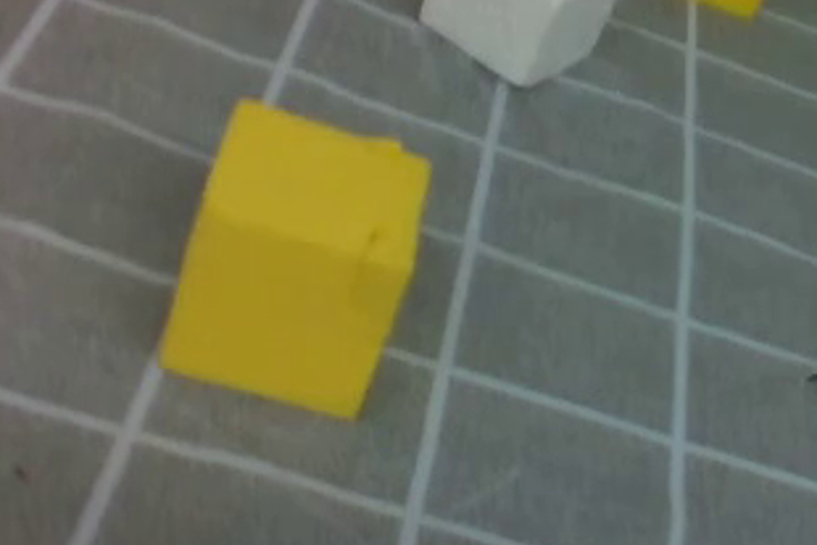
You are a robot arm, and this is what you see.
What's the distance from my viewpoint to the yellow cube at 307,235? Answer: about 25 cm
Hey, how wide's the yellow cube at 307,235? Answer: about 3 cm
